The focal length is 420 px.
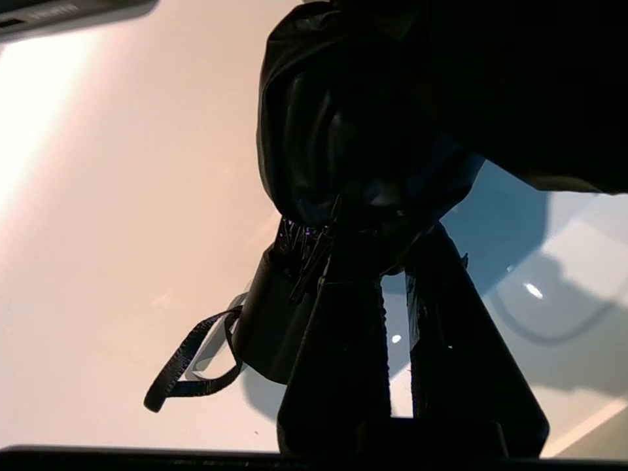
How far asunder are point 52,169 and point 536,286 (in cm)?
27.2

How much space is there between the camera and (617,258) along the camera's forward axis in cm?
24.0

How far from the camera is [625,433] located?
255mm

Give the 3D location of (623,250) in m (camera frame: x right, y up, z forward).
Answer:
(0.187, -0.009, 0.237)

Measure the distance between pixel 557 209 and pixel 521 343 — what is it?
9.5 centimetres

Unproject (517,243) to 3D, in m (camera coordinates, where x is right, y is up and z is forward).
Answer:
(0.122, -0.005, 0.241)

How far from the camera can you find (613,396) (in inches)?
10.51

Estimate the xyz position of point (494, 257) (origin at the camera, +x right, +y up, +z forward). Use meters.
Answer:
(0.109, -0.013, 0.245)

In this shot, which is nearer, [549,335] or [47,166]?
[47,166]

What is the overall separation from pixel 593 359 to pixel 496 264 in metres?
0.10

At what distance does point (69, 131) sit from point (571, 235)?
270 mm

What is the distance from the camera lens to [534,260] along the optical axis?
246 millimetres

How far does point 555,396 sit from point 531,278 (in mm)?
94

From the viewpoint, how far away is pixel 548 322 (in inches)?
10.29

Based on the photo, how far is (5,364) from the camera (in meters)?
0.23

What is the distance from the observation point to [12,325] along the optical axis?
0.23 m

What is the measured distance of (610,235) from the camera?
0.24m

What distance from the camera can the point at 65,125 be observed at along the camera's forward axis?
19.4 centimetres

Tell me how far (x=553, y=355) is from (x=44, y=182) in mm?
309
